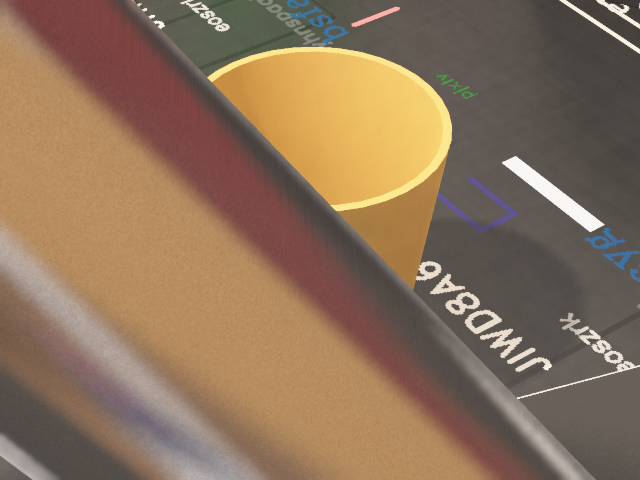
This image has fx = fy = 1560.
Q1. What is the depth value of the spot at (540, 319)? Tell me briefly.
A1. Depth: 610 mm.

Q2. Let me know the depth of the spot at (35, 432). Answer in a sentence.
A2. The depth is 270 mm.

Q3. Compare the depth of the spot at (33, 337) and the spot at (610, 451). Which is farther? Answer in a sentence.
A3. The spot at (610, 451), it's more distant.

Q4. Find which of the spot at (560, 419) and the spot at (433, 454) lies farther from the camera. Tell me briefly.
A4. the spot at (560, 419)

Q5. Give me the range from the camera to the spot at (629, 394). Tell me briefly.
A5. 569 mm, roughly.

